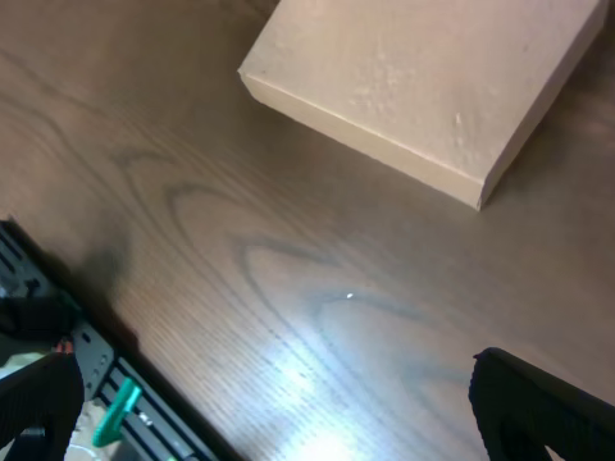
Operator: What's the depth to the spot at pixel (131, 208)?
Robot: approximately 47.9 cm
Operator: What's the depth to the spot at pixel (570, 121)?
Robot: approximately 33.2 cm
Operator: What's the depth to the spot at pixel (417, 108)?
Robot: approximately 26.6 cm
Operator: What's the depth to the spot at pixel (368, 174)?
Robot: approximately 38.3 cm
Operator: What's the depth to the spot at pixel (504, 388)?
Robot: approximately 8.5 cm
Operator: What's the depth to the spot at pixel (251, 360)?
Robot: approximately 39.6 cm
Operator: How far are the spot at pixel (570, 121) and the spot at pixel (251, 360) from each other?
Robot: approximately 33.5 cm
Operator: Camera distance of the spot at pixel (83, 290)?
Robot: approximately 48.8 cm
